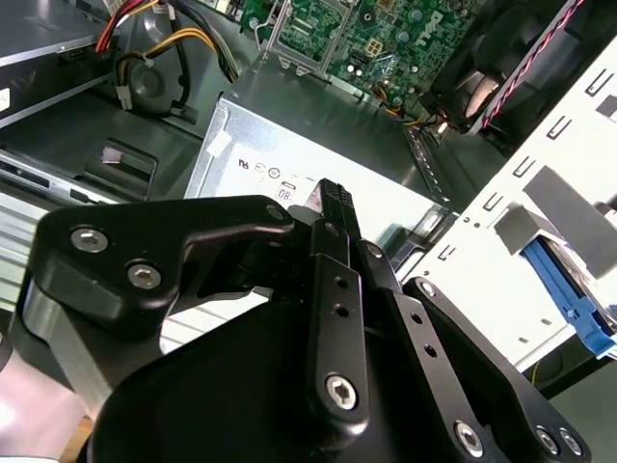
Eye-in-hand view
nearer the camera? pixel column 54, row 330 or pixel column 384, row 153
pixel column 54, row 330
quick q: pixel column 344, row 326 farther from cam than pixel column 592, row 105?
nope
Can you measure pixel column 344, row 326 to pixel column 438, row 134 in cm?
26.3 cm
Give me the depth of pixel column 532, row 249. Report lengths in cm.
35.9 cm
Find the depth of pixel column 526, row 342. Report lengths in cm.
50.1 cm
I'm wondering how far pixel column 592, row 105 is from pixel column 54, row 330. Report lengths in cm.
21.1 cm
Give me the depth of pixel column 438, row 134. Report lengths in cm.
30.4 cm
